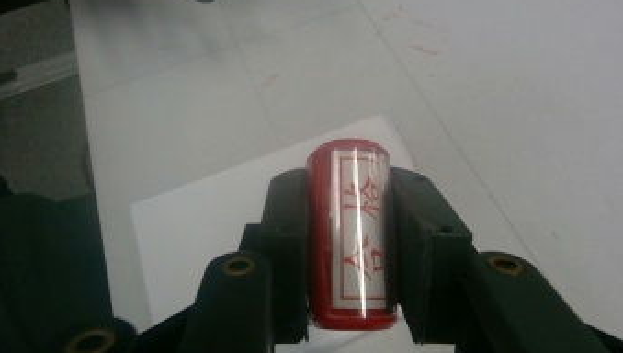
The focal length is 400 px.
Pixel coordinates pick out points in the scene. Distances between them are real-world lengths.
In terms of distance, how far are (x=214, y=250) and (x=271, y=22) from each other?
0.544 feet

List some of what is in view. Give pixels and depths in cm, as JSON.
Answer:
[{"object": "small red cylinder", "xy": [355, 236], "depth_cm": 8.6}]

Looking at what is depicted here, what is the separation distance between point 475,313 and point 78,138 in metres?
1.016

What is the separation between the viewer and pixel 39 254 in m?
0.299

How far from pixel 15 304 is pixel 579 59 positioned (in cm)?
41.3

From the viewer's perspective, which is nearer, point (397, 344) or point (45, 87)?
point (397, 344)

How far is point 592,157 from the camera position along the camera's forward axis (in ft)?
0.707

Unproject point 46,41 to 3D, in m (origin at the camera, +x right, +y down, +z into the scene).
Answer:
(-0.694, -0.354, 1.042)

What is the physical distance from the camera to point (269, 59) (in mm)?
263

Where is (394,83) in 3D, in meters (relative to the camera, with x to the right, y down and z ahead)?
(0.051, -0.058, 0.248)

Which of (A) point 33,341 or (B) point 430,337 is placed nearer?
(B) point 430,337

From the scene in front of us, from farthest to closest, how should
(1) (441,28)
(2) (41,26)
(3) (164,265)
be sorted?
1. (2) (41,26)
2. (1) (441,28)
3. (3) (164,265)

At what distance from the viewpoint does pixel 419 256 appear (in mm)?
75

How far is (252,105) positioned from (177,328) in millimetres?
192

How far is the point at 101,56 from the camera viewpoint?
27.3cm

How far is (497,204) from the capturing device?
0.675 ft

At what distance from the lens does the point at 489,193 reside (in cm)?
20.9

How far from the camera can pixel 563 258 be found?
0.191 metres
